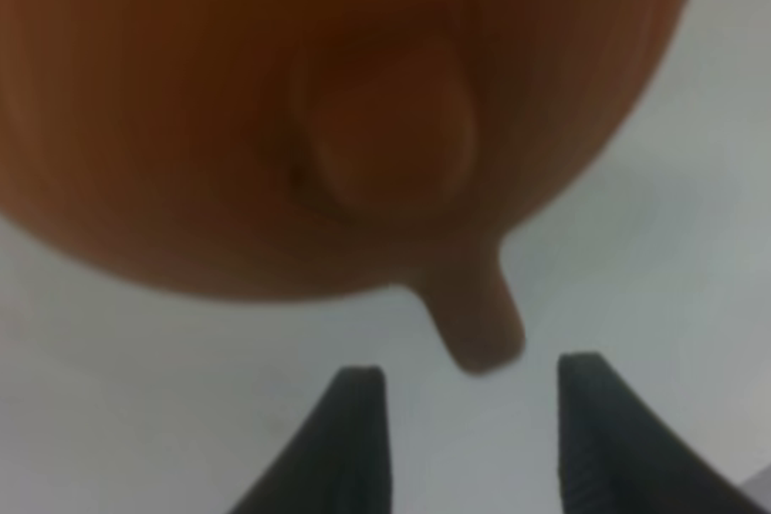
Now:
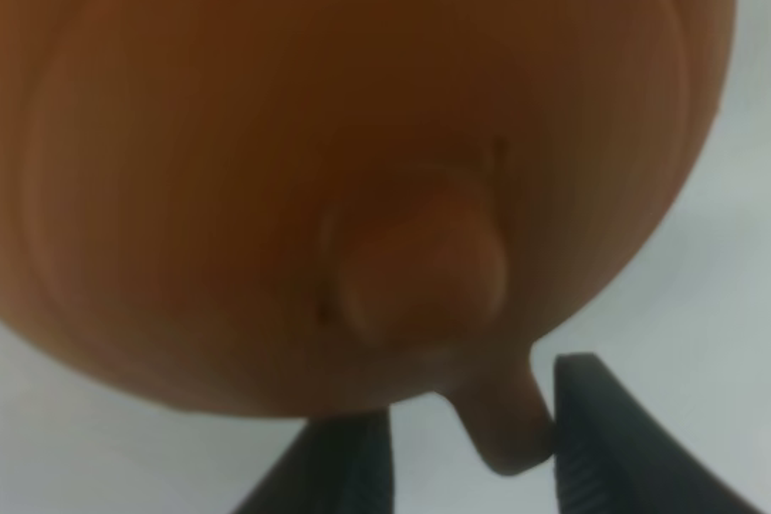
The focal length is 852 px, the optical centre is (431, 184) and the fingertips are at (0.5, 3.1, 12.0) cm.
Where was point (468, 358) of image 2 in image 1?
[432, 239]
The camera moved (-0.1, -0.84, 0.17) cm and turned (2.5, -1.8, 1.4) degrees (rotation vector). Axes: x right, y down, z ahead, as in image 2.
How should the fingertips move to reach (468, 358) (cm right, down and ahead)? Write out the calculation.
Match in image 1: (432, 239)
Lens distortion: small
Corrected for the turn = (432, 239) rotated by (-2.5, 1.8, -1.4) degrees = (461, 276)
Disparity in y = 276 - 358 = -82 px
Pixels from centre = 276 - 184 = 92 px
Depth = (focal length * move down - pixels from centre * move ahead) / disparity = (852 * (-0.84) - 92 * 0.17) / (-82) = (-715.68 - 15.64) / (-82) = -731.32 / (-82) = 8.9 cm
Right of the camera = (x - centre x) * depth / focal length = (468 - 431) * 8.9 / 852 = 0.4 cm
Down from the camera = (y - centre y) * depth / focal length = (358 - 184) * 8.9 / 852 = 1.8 cm
Offset = (right, down, depth) - fingertips = (0.4, 1.8, 8.9) - (0.5, 3.1, 12.0) = (-0.1, -1.3, -3.1) cm
Between the fingers? no
